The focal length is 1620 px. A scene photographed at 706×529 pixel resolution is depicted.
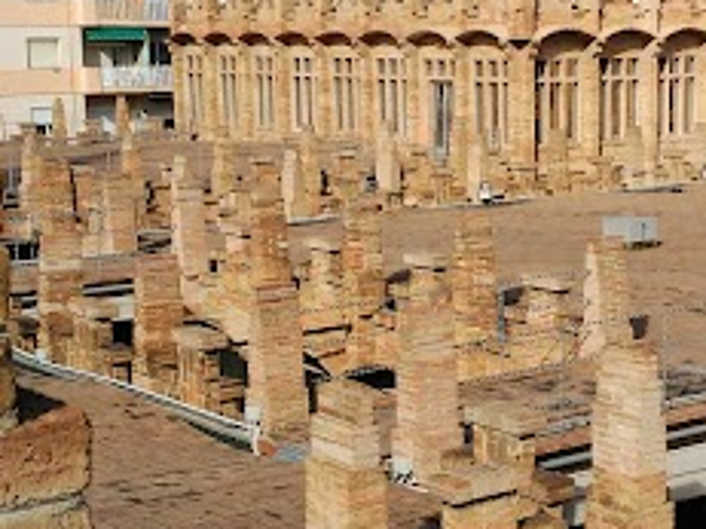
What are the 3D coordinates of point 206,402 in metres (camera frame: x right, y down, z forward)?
(-1.54, 1.46, 17.38)

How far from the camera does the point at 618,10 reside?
36.2 meters

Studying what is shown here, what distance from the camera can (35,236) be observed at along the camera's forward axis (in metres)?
25.6

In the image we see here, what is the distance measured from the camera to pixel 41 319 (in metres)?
19.7

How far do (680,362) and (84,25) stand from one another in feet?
132

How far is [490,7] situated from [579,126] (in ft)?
11.1

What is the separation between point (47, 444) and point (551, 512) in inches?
380

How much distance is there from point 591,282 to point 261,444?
145 inches

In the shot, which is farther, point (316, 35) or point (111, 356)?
point (316, 35)

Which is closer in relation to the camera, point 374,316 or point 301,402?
point 301,402

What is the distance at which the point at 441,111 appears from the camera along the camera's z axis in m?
37.4

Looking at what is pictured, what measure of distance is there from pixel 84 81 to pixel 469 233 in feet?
124

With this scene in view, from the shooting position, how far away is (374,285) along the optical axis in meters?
19.1

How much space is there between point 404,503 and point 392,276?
8.06 meters

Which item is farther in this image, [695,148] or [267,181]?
[695,148]

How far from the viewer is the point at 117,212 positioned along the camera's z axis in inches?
973

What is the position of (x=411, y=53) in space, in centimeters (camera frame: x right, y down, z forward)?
(137, -492, 3793)

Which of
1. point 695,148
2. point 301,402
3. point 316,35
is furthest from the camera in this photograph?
point 316,35

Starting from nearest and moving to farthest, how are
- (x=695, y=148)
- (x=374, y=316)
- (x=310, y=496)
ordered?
1. (x=310, y=496)
2. (x=374, y=316)
3. (x=695, y=148)

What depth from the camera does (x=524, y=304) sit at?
691 inches

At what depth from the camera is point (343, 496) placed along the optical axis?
9909 mm

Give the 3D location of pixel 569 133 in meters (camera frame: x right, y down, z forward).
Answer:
(4.87, -2.95, 36.19)

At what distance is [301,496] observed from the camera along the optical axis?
13816 millimetres
